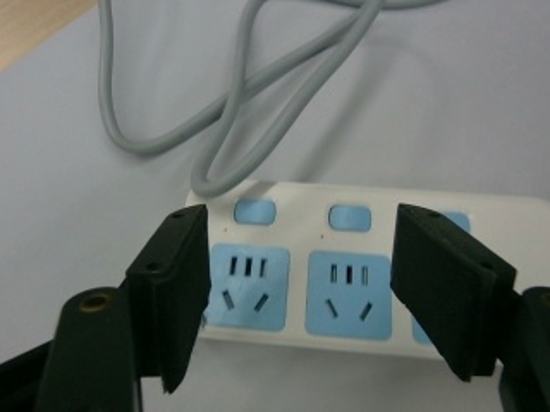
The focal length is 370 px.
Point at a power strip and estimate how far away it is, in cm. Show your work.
Position in the image: (299, 236)
Opposite edges: (376, 352), (385, 189)
Size in pixels = √((385 − 376)² + (352 − 189)²) = 163 px
Real size ≈ 7.0 cm
Depth = focal length × real size / size in pixels = 370 × 7.0 / 163 = 15.9 cm
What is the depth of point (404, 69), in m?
0.23
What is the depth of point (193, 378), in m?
0.17
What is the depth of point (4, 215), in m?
0.20
